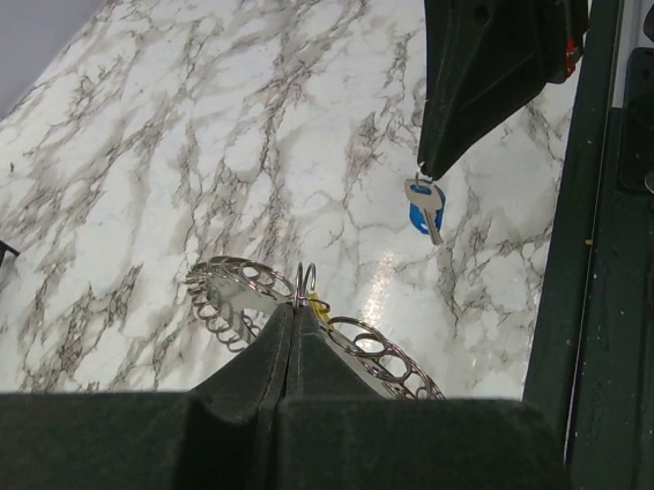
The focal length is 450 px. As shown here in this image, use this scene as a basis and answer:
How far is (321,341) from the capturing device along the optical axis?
0.355 ft

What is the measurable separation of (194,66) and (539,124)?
1.442 feet

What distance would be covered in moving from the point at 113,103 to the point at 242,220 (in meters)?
0.283

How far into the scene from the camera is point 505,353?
0.374 meters

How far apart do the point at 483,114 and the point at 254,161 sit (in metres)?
0.314

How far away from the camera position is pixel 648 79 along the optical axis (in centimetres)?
47.3

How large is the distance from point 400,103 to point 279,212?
7.69 inches

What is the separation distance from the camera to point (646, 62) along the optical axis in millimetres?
496

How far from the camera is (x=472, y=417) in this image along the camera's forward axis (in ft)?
0.107

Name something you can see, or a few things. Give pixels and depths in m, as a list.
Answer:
- blue key [424,209]: 0.273 m

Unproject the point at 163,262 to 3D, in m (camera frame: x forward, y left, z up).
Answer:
(0.460, 0.168, -0.018)

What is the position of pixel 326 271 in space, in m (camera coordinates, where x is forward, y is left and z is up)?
(0.432, 0.001, -0.025)

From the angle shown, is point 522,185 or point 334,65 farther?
point 334,65

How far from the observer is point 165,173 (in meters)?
0.522

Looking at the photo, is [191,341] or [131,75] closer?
[191,341]

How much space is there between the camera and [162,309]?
0.433 m

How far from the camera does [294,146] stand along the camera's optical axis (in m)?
0.518

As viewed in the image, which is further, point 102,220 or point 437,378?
point 102,220
